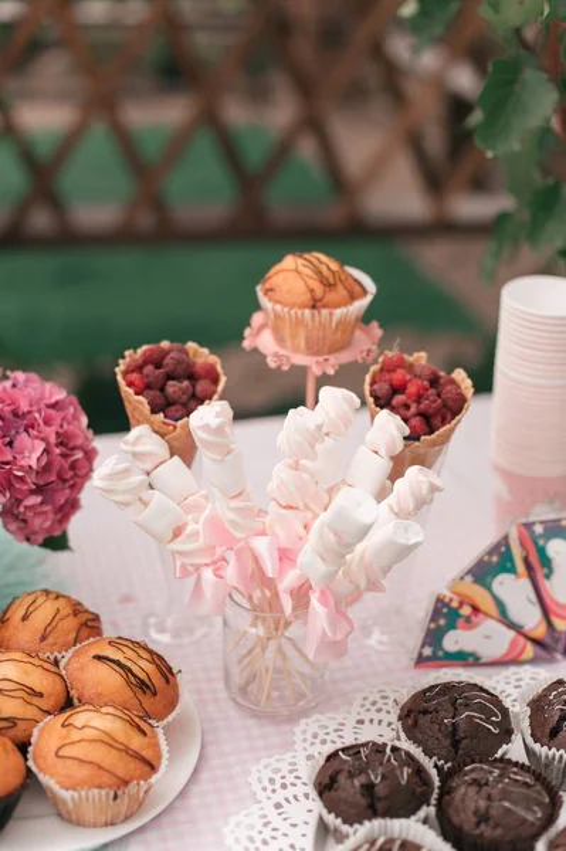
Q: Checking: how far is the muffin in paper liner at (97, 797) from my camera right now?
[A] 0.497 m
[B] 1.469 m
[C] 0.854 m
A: [C]
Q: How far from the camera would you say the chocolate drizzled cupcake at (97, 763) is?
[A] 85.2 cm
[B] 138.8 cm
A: [A]
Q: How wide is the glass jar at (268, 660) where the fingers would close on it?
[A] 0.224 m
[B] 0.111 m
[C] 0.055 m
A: [C]
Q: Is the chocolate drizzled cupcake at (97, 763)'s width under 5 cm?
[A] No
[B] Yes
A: [A]
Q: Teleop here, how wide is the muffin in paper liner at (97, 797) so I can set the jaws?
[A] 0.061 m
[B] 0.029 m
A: [A]
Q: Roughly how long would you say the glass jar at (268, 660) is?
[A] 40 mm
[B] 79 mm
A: [B]
